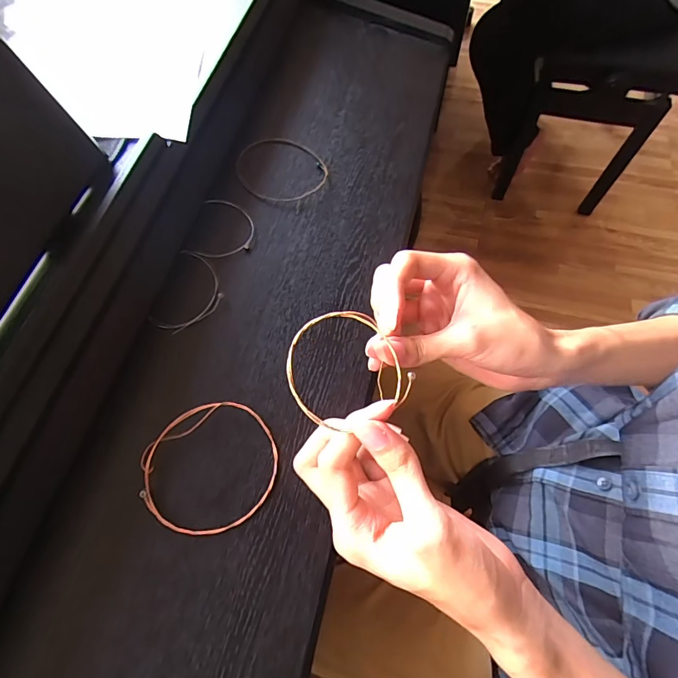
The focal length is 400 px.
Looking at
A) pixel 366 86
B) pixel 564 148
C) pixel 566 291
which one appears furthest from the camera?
pixel 564 148

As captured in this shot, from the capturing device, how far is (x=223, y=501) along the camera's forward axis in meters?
0.291

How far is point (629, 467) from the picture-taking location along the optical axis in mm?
275

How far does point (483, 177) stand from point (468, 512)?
118.3cm

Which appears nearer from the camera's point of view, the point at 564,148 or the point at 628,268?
the point at 628,268

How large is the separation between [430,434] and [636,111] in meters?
1.012

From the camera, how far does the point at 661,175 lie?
1322mm

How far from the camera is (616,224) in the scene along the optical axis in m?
1.236

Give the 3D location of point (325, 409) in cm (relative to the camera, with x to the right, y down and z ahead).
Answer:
(-1.1, 5.7, 32.6)

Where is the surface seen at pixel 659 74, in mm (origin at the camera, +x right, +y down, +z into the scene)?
(728, -602, 918)

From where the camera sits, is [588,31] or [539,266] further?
[539,266]

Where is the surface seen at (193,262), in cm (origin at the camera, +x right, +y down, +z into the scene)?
(-12.9, -6.8, 35.9)

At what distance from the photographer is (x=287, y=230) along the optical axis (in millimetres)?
386

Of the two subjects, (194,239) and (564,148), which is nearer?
(194,239)

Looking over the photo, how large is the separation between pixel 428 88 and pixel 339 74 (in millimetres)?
109

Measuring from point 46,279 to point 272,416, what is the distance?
0.629ft

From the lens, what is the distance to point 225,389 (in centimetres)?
32.1

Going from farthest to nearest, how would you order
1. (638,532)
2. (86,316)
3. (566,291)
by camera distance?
(566,291)
(86,316)
(638,532)

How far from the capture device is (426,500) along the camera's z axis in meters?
0.193

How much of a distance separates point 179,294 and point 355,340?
0.507 feet

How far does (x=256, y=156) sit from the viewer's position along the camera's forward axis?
16.03 inches

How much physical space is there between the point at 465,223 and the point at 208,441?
1161mm

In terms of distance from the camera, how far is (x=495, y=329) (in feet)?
0.814
